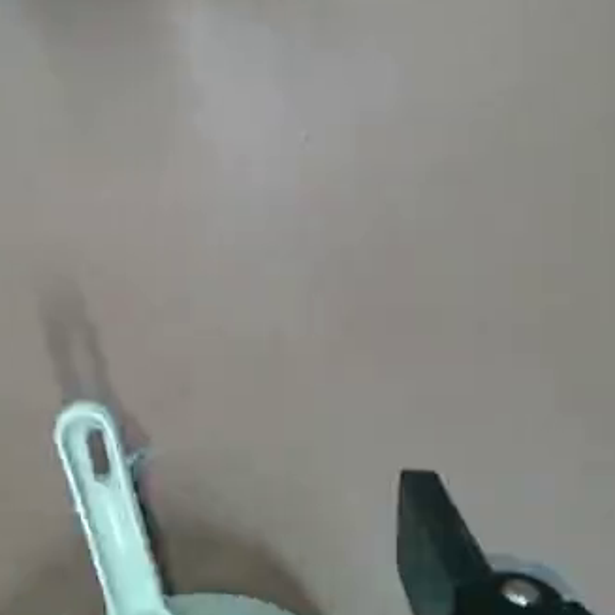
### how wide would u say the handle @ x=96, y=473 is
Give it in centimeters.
3.3 cm.

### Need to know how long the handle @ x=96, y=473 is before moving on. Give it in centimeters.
12.4 cm.

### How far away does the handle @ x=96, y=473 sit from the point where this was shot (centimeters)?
45.4 cm.

